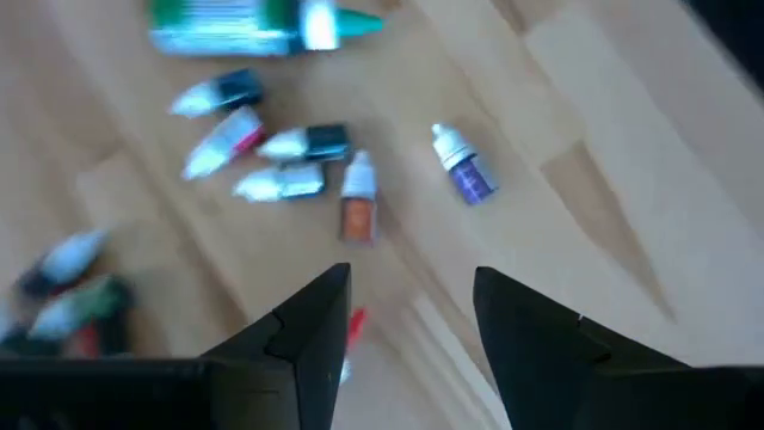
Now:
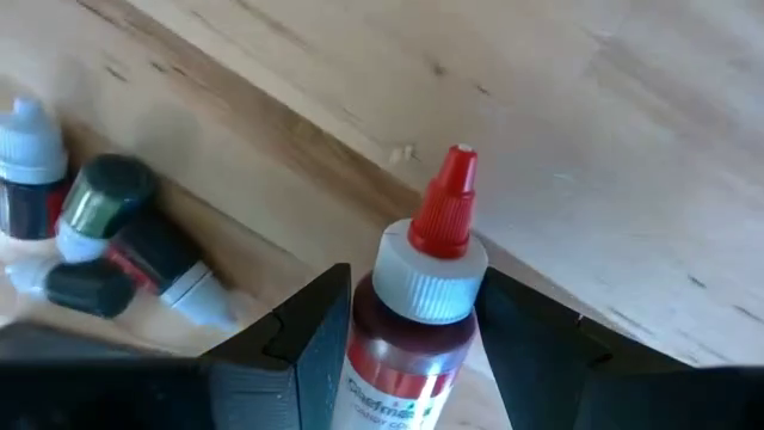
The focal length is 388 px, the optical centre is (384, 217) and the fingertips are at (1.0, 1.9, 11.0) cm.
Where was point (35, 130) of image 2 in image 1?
[92, 243]
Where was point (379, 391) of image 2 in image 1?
out of view
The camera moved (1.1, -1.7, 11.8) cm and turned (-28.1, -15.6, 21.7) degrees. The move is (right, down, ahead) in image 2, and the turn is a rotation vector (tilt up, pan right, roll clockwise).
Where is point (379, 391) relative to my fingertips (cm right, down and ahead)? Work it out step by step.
Match in image 1: out of view, so can't triangulate
Estimated depth ≈ 9.5 cm
Right of the camera = (x − centre x) × depth ÷ focal length = (379 − 384) × 9.5 ÷ 388 = -0.1 cm
Down from the camera = (y − centre y) × depth ÷ focal length = (391 − 217) × 9.5 ÷ 388 = 4.3 cm
From the fingertips = (right, down, depth) − fingertips = (-0.1, 4.3, 9.5) − (1.0, 1.9, 11.0) = (-1.1, 2.4, -1.5) cm
If I closed now, would that point be between the fingertips? maybe
